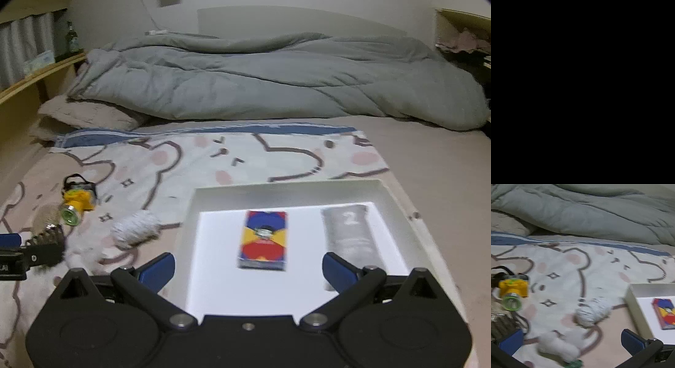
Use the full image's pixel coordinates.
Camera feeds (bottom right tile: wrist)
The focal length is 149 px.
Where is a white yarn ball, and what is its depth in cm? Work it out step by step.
Pixel: (590, 315)
Edges: (587, 302), (599, 321)
Apparent size = sqrt((599 - 587)**2 + (321 - 302)**2) = 22 px
Physical size ~ 4.4 cm
Depth = focal length * physical size / apparent size = 149 * 4.4 / 22 = 29.8 cm
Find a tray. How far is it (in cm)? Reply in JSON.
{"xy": [632, 293], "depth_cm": 32.8}
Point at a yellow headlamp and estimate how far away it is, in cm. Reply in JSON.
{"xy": [513, 289], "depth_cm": 32.5}
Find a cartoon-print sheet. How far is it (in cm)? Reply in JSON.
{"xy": [572, 270], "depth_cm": 43.8}
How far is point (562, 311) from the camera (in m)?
0.33
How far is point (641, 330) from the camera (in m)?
0.29
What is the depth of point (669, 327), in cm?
29.8
